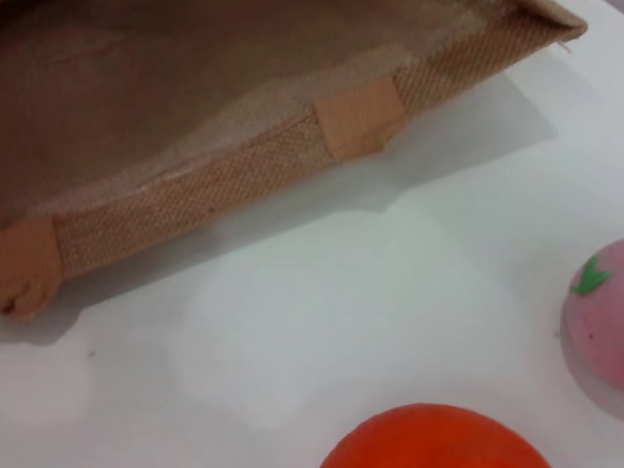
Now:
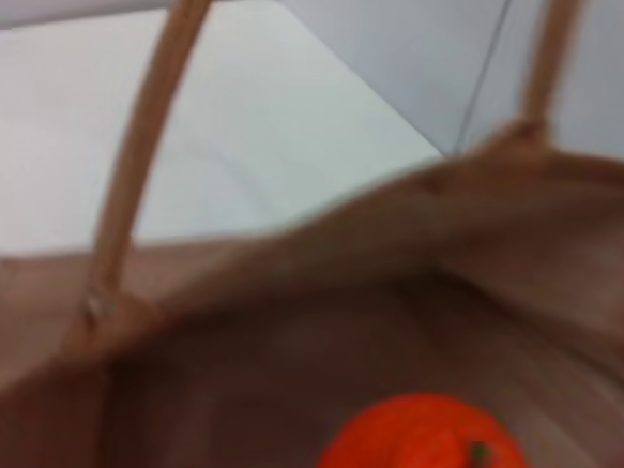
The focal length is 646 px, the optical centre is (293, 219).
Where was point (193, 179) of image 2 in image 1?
out of view
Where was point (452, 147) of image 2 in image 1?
out of view
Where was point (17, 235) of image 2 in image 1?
out of view
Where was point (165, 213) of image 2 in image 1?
out of view
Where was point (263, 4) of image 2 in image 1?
out of view
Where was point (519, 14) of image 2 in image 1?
out of view
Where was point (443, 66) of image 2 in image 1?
out of view
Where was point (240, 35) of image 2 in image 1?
out of view
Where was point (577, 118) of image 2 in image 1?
out of view
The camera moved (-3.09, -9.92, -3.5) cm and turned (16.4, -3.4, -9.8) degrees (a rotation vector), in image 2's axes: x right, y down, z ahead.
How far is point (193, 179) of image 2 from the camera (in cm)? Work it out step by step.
Match in image 1: out of view, so can't triangulate
Depth: about 52.2 cm
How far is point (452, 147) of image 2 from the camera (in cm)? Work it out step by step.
Match in image 1: out of view, so can't triangulate
Depth: about 56.9 cm
